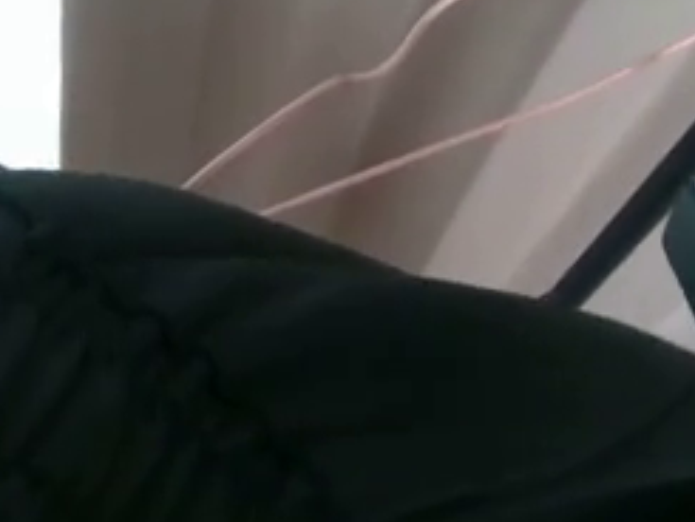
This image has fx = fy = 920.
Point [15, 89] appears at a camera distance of 114.0 centimeters.
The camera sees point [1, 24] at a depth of 104.7 centimeters.
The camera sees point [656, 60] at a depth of 66.3 centimeters.
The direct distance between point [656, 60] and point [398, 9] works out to 18.5 centimeters.
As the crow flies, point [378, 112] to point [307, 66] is 7.3 centimeters.
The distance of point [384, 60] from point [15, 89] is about 62.8 centimeters.
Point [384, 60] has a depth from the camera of 71.2 centimeters.
